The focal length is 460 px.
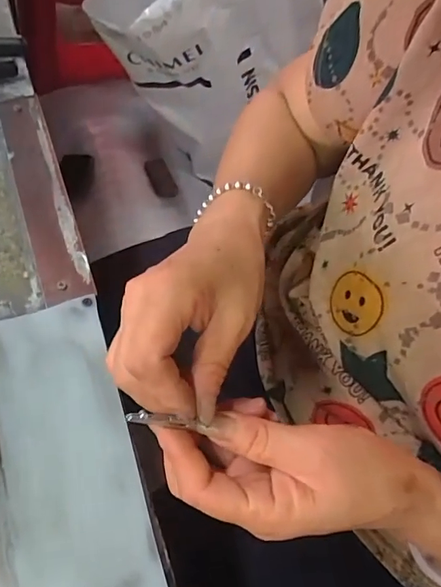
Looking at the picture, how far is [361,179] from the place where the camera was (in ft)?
1.092

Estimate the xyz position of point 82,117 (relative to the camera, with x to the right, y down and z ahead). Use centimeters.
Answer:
(-33.7, -41.5, 108.1)

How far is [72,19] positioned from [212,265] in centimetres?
146.9

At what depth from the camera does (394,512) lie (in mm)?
238

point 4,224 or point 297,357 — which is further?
point 297,357

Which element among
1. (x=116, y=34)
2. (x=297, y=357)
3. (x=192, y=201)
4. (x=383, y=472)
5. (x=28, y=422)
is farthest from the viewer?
(x=192, y=201)

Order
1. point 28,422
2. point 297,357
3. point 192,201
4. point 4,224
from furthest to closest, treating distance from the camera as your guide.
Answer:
1. point 192,201
2. point 297,357
3. point 4,224
4. point 28,422

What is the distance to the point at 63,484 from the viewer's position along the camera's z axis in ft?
0.852

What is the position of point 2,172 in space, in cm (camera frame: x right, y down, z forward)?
(-18.0, -9.9, 35.7)

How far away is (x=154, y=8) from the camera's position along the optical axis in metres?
0.683

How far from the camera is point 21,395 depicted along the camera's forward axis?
0.273m

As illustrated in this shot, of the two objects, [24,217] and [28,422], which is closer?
[28,422]

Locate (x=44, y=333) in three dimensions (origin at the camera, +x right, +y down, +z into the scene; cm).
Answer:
(-12.1, 2.8, 29.6)

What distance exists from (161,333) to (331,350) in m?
0.183

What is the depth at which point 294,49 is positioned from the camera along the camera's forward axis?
879 millimetres

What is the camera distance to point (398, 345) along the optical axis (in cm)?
31.1

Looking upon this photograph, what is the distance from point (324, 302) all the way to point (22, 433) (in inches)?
8.95

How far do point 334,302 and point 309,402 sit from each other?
0.090 metres

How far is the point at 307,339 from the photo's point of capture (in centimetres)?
37.7

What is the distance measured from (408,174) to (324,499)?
18.7 cm

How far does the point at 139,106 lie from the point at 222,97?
0.357 m

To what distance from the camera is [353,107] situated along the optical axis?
33.1cm
